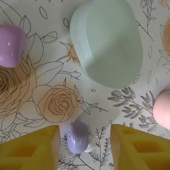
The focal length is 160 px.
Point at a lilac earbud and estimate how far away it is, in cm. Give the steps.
Location: (77, 137)
Endpoints: (81, 122), (81, 152)
Span in the image = 152 - 122 = 30 px
Physical span: about 2.1 cm
Distance from the camera = focal length * physical span / span in the image = 160 * 2.1 / 30 = 11.2 cm
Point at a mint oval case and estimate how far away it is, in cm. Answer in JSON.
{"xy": [109, 52], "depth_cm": 9.1}
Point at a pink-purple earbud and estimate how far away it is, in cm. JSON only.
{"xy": [8, 45], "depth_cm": 7.4}
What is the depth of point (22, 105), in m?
0.096
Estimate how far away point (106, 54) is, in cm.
9.1
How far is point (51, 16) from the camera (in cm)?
9.7
